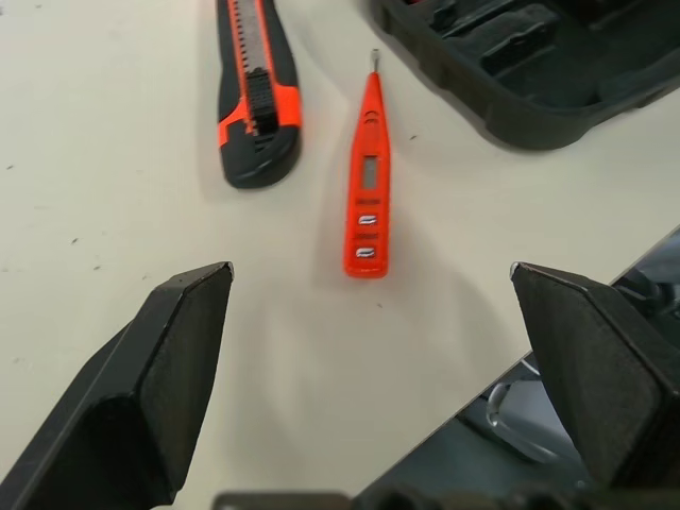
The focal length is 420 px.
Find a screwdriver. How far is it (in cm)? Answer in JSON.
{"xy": [367, 231], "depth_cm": 15.9}
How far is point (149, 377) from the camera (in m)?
0.061
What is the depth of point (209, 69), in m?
0.206
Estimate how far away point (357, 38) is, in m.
0.205
